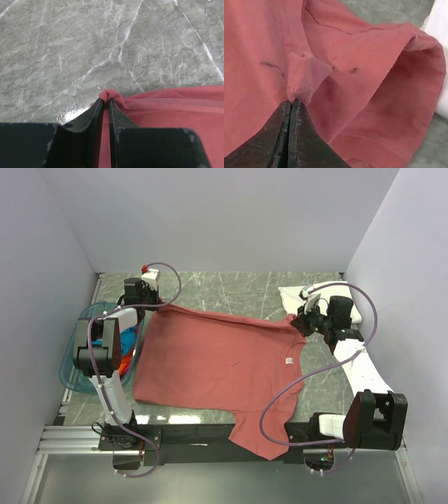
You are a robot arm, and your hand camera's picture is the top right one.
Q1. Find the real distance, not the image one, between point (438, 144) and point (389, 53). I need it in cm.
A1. 12.1 cm.

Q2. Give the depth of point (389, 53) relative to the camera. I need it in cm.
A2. 23.0 cm.

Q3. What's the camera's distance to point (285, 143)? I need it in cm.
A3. 9.9 cm.

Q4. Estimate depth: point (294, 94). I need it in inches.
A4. 5.9 in.

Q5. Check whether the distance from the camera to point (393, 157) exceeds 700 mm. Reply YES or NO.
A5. NO.

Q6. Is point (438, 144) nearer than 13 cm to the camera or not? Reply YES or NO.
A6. NO.

